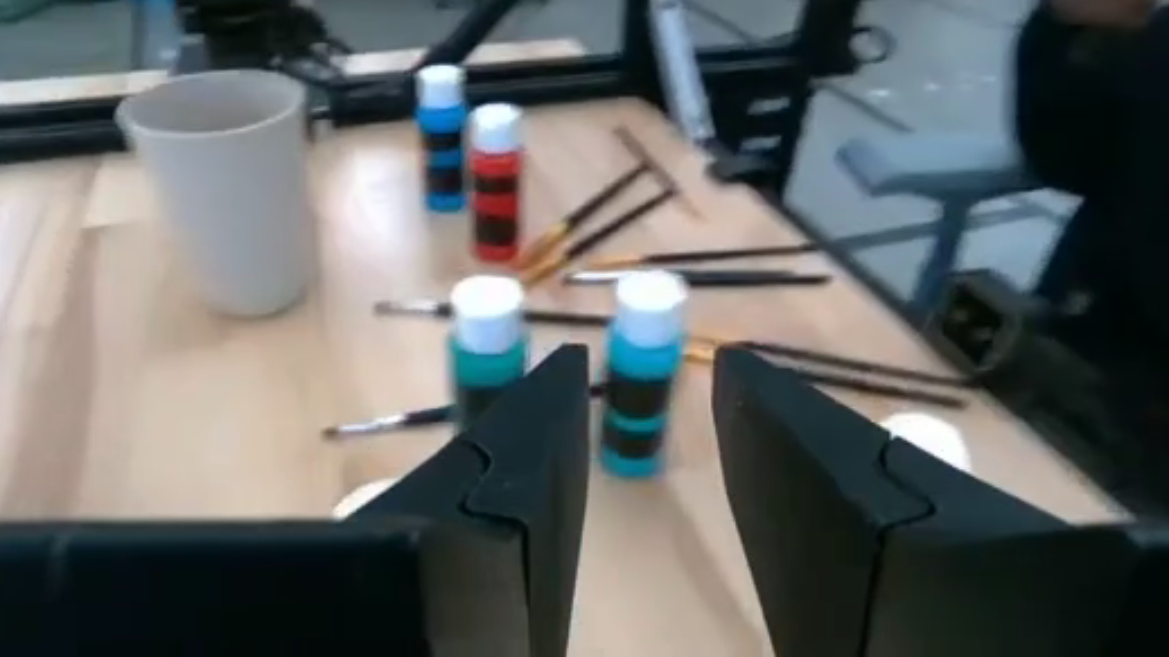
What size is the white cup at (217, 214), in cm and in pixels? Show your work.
True span ≈ 13.5 cm
Endpoints: (208, 70), (224, 314)
Span in pixels = √((224 - 208)² + (314 - 70)²) = 245 px
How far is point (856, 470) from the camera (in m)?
0.07
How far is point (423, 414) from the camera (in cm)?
36.3
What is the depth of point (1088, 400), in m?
0.36
